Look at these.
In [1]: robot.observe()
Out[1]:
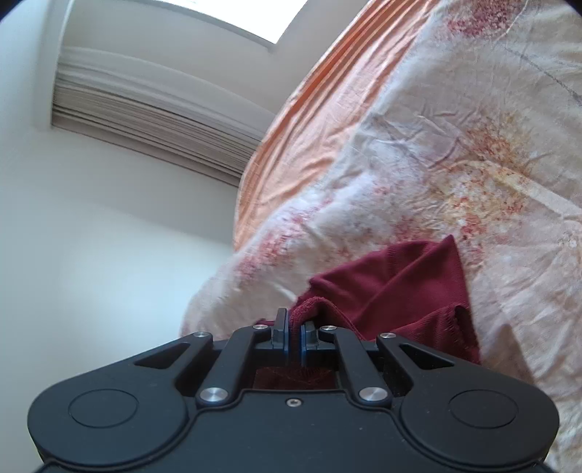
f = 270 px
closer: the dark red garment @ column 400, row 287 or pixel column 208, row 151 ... dark red garment @ column 400, row 287
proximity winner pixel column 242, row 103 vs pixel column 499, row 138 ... pixel column 499, row 138
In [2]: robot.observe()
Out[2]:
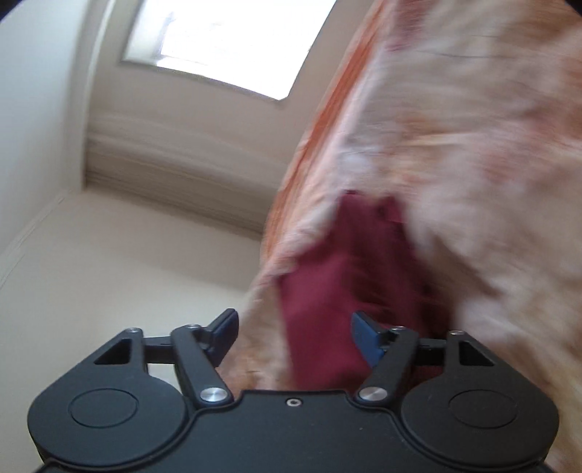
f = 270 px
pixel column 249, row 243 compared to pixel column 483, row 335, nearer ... pixel column 483, row 335
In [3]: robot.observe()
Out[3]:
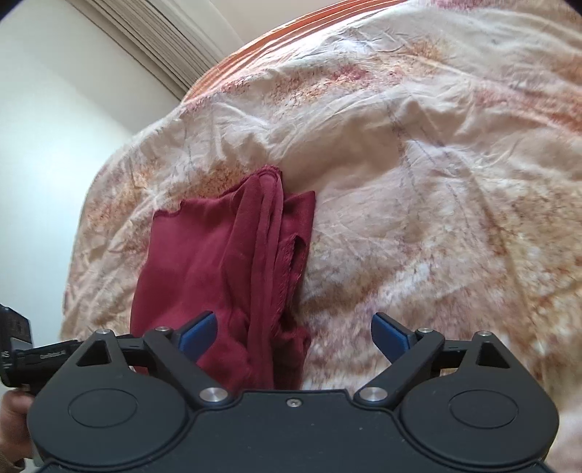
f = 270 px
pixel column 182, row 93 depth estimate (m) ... 2.182
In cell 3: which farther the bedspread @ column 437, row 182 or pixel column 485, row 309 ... bedspread @ column 437, row 182
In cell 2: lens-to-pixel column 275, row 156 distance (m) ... 2.449
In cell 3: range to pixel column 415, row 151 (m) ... 0.225
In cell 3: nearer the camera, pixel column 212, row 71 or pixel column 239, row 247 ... pixel column 239, row 247
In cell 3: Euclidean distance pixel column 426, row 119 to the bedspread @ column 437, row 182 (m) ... 0.078
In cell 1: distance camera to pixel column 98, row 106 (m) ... 1.749
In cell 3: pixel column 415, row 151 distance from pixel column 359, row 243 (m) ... 0.107
